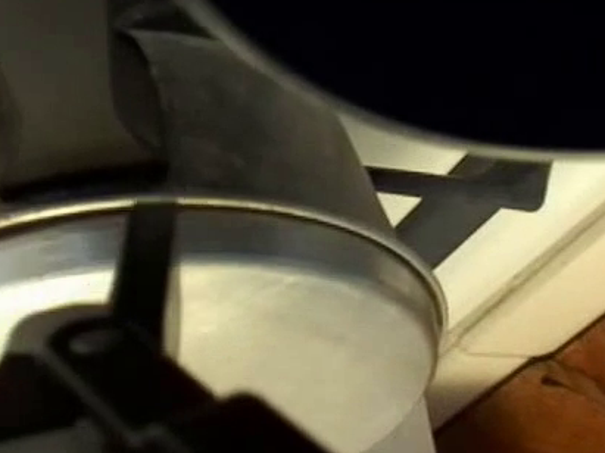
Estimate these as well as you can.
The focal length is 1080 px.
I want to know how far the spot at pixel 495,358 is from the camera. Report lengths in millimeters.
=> 510 mm.
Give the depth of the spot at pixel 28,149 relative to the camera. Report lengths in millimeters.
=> Approximately 191 mm.
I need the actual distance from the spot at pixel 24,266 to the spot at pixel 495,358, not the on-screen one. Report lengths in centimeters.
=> Straight line: 34.7 cm.
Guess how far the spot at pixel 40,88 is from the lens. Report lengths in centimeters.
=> Approximately 17.8 cm.
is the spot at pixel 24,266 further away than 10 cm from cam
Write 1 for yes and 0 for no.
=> 1
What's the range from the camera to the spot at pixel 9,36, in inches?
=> 6.5 in from the camera.
